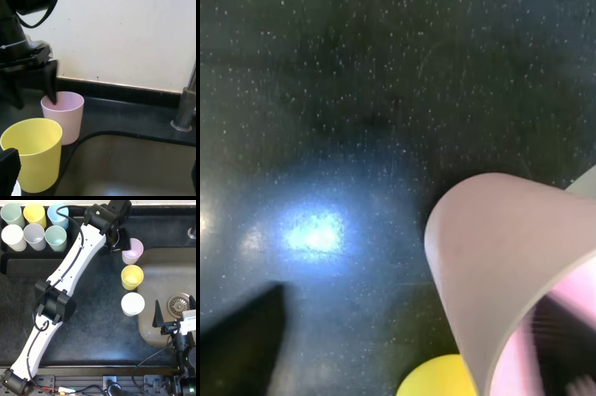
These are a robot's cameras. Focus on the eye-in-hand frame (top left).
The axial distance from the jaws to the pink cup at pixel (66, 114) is 14.9 centimetres.
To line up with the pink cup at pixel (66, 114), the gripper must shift left.
